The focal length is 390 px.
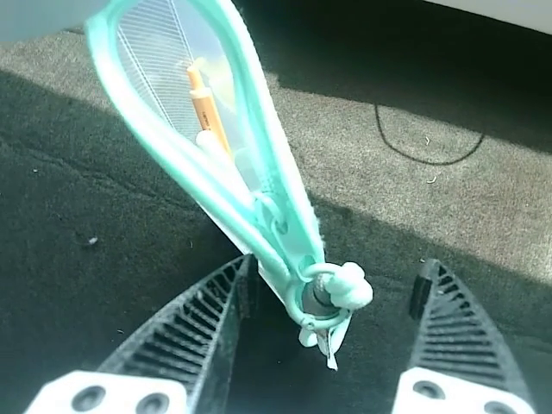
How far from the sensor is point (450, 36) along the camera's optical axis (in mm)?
382

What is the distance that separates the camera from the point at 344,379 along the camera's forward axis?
27.2 cm

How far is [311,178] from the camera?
33.7cm

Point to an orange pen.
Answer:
(203, 95)

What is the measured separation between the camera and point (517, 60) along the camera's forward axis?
363 millimetres

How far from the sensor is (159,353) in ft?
0.294

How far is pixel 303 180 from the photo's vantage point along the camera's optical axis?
338 mm

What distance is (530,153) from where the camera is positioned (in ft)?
1.073

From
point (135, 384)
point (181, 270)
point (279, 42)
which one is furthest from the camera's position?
point (279, 42)

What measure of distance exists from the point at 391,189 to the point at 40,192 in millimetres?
295

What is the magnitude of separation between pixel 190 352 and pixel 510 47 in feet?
1.348

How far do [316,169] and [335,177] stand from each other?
1.7 cm

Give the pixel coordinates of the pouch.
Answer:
(172, 51)

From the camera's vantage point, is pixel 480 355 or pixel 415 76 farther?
pixel 415 76

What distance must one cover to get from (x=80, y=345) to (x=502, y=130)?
37.8cm

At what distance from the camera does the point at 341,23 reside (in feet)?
1.323

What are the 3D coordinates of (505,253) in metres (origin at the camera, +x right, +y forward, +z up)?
(0.176, 0.296, -0.039)

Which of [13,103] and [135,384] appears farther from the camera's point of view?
[13,103]

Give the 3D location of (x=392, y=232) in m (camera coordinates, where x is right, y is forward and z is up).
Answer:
(0.095, 0.311, -0.025)
